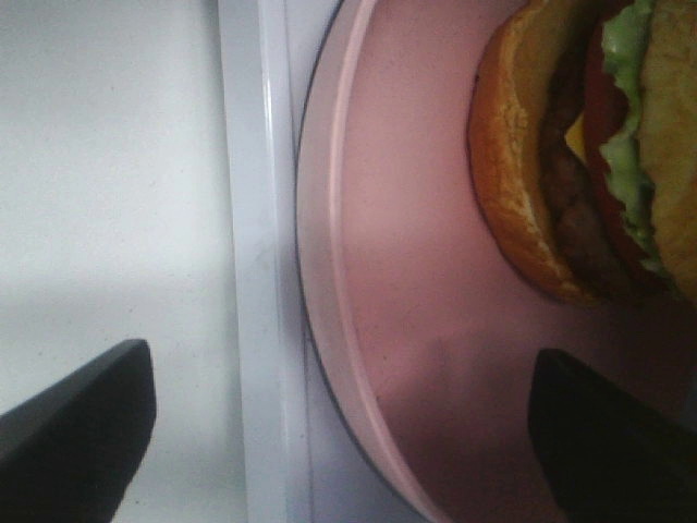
Estimate how far pixel (557, 122) lies from pixel (88, 154) in the physical scene. In mm, please. Number only. 137
What depth would a depth sensor at the camera report for pixel (542, 399), in mm? Number only. 117
I wonder if pixel (133, 242) is further away from the camera than pixel (74, 454). (Y/N) Y
